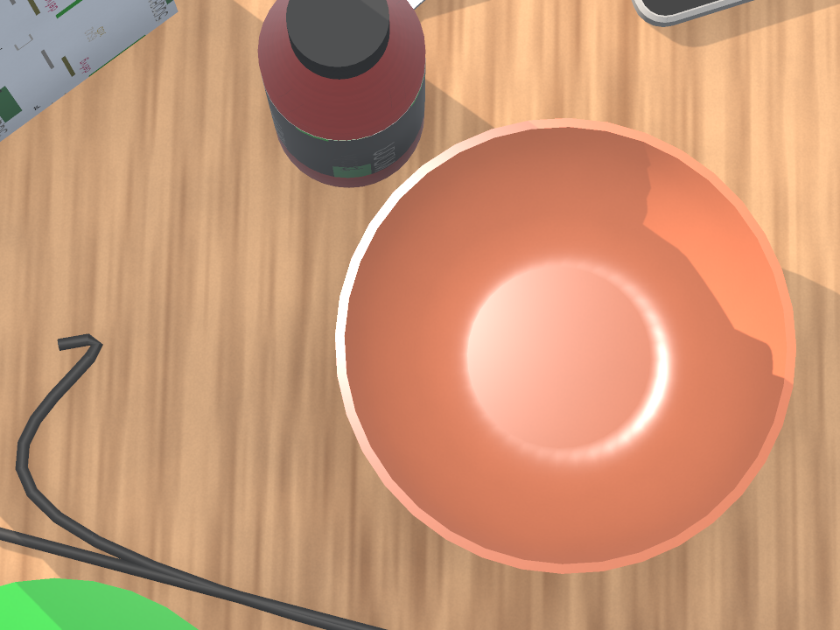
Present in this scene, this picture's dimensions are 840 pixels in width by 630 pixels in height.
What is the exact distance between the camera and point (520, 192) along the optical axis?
700 millimetres

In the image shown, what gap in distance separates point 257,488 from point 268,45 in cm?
15.1

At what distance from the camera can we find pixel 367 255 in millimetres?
676

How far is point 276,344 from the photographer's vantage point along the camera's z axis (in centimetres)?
70.6

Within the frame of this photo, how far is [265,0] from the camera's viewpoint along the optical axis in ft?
2.382

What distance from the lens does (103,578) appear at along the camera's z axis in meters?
0.693

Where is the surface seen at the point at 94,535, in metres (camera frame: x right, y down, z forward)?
(-0.107, 0.072, 0.692)

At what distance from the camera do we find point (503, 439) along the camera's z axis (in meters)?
0.697

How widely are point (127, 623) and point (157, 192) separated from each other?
18.5 centimetres

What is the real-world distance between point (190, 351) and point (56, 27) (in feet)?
0.384

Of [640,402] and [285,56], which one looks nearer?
[285,56]

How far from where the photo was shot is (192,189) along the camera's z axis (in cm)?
71.5

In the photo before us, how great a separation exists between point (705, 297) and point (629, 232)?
33 millimetres

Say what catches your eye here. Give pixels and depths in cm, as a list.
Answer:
- bowl [565, 346]: 70.2 cm

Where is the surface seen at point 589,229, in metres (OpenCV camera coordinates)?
(0.057, -0.029, 0.706)

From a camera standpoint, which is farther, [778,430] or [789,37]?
[789,37]

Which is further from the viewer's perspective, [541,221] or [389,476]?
[541,221]

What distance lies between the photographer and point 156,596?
2.271ft
